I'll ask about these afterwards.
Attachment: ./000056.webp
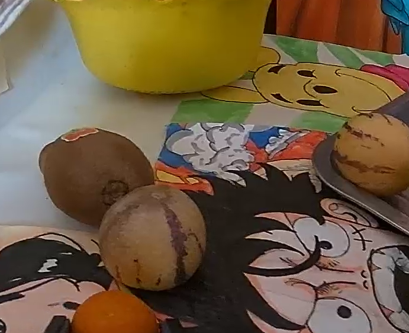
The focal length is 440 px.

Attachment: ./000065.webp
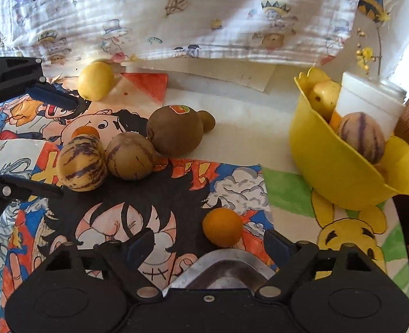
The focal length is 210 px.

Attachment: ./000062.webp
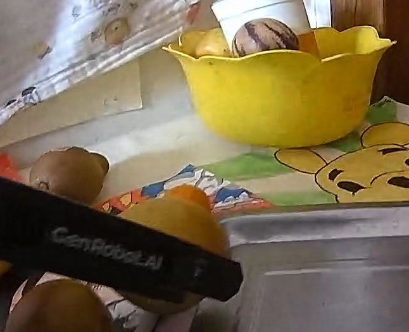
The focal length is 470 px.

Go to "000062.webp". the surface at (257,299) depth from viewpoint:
24.0 centimetres
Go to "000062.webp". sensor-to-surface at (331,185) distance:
36.4 centimetres
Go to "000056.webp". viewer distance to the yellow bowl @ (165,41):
33.1 centimetres
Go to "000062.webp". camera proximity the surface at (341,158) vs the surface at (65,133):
the surface at (341,158)
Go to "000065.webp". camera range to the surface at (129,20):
19.7 centimetres
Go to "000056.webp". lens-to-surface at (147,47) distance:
33.6 centimetres
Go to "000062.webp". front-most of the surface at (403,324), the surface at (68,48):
the surface at (403,324)
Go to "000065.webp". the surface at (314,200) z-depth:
23.3 centimetres
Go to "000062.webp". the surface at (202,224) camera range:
21.2 centimetres
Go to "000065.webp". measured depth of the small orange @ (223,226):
16.5 centimetres
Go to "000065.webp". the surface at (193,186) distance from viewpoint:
21.2 centimetres
